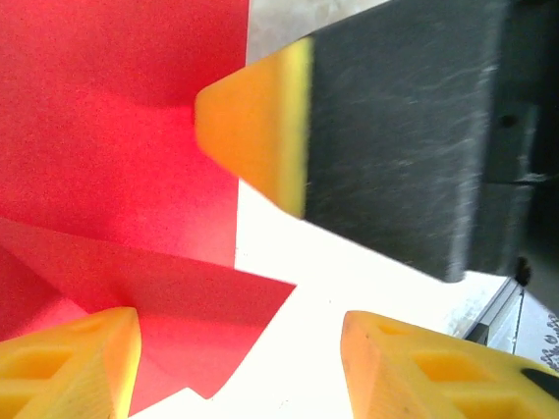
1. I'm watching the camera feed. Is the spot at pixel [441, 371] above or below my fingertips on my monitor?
Below
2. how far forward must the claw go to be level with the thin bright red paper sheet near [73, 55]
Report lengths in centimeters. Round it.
3 cm
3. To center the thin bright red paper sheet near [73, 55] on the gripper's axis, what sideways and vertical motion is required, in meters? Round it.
Left: 0.04 m, then up: 0.06 m
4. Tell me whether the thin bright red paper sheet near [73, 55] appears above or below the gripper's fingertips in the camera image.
Above
